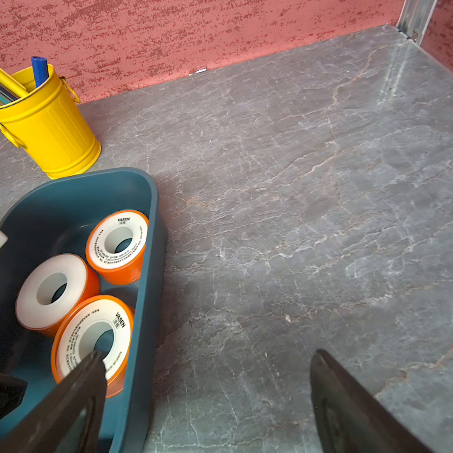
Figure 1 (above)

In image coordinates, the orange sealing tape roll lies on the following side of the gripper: left.
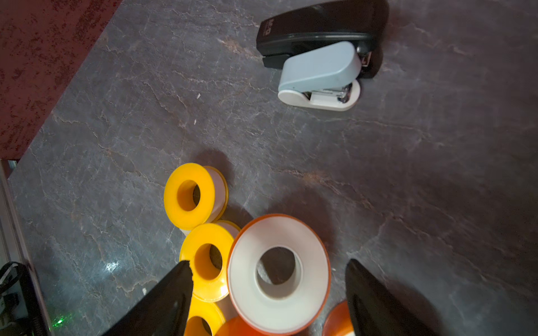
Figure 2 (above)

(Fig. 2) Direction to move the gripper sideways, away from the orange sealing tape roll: right.
